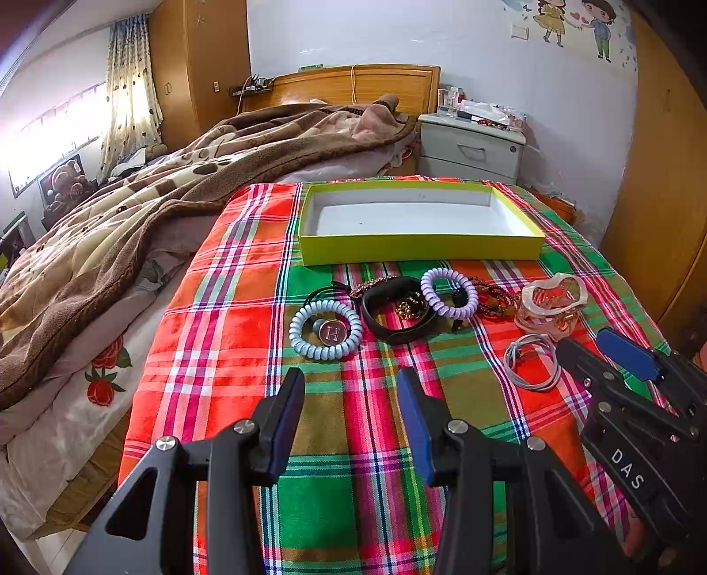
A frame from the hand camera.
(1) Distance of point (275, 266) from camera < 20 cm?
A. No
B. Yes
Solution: A.
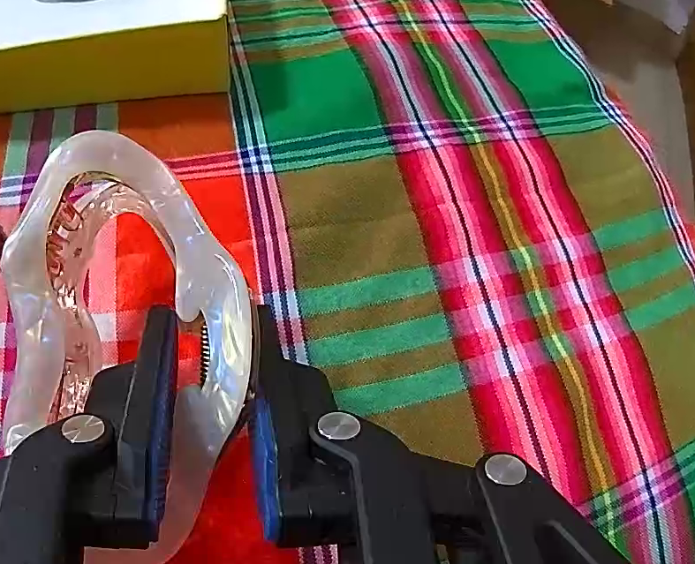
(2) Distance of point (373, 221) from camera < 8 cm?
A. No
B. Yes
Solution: A.
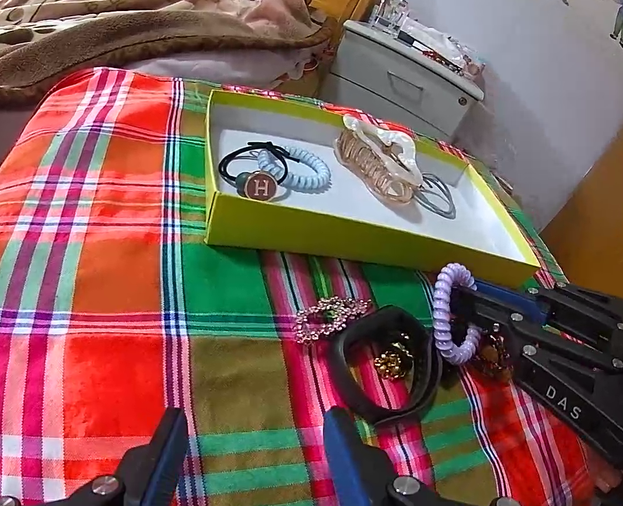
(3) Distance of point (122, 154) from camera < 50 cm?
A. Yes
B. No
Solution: A.
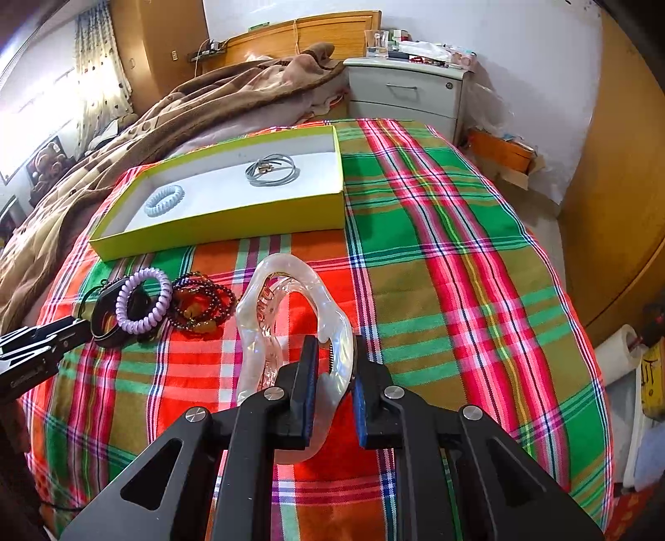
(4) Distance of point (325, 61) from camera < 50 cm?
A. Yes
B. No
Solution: B.
